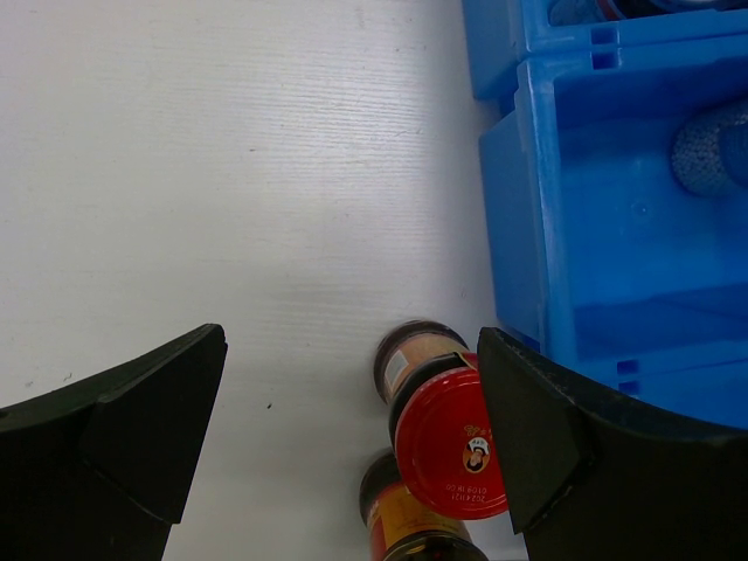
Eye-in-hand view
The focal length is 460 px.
my fingertips and the bin @ 608,234, less than 0.2 m apart?
a) No b) Yes
a
